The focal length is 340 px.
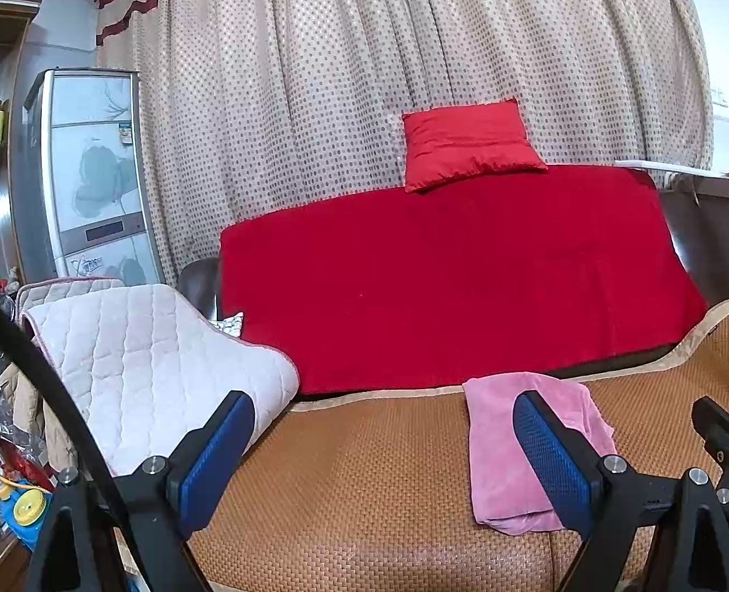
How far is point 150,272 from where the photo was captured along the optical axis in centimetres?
125.0

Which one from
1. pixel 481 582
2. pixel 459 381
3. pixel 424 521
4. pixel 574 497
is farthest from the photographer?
pixel 459 381

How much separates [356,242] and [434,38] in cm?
82.7

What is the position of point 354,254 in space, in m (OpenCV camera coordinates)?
(-0.028, -0.114, 0.925)

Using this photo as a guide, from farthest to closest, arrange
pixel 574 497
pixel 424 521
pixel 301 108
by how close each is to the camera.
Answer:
1. pixel 301 108
2. pixel 424 521
3. pixel 574 497

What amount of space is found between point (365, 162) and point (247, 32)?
0.77 metres

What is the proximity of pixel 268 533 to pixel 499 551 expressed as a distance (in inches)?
13.35

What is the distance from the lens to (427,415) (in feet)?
2.12

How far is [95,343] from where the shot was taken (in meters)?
0.63

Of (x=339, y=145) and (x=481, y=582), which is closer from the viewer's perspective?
(x=481, y=582)

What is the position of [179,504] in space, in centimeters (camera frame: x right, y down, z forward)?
(-4.7, 5.1, 6.3)

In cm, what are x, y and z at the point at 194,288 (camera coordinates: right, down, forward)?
(-67.6, -3.3, 123.2)

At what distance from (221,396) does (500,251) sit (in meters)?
0.74

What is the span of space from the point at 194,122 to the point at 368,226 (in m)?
0.90

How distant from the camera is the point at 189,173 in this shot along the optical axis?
120.2 cm

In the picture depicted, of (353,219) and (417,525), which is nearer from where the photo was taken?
(417,525)

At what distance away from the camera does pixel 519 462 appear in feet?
1.22

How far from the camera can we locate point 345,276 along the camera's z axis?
0.92 m

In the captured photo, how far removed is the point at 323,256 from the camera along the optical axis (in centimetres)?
95.1

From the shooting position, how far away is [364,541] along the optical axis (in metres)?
0.38

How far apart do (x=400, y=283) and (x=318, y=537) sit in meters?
0.63

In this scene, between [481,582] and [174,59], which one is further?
[174,59]

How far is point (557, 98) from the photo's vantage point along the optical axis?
0.90 metres
